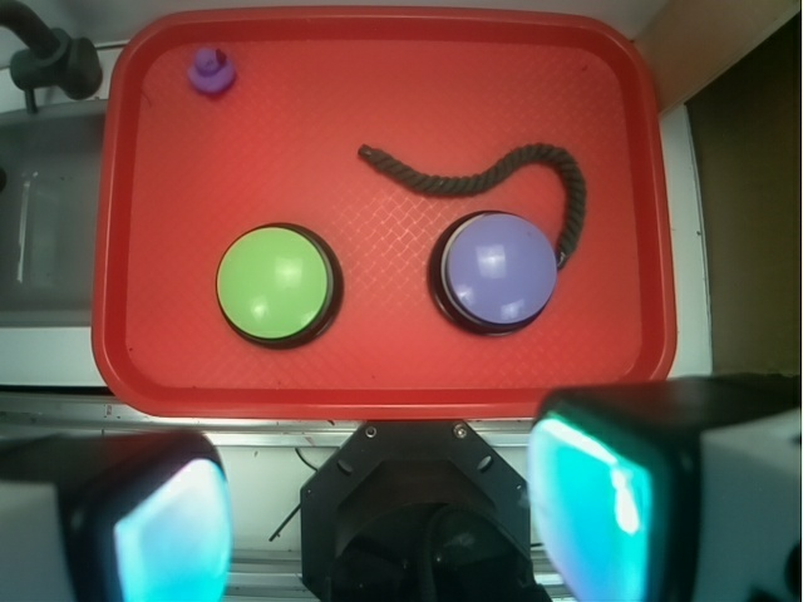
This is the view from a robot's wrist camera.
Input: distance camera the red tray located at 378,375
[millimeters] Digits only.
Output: 287
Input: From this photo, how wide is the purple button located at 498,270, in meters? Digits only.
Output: 0.074
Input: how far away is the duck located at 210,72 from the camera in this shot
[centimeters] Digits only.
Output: 28.3
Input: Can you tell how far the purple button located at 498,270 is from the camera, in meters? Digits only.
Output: 0.257
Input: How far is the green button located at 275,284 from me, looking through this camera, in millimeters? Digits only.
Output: 256
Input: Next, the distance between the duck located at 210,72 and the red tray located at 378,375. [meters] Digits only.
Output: 0.245
